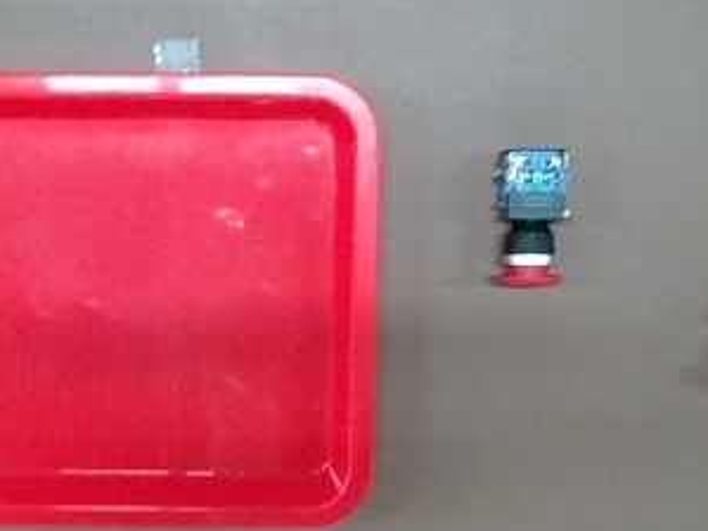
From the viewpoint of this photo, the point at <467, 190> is 557 mm away.
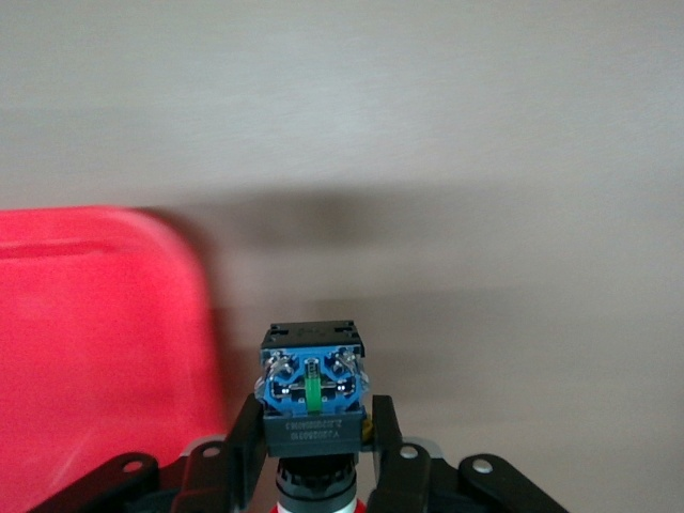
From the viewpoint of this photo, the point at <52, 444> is 212 mm away.
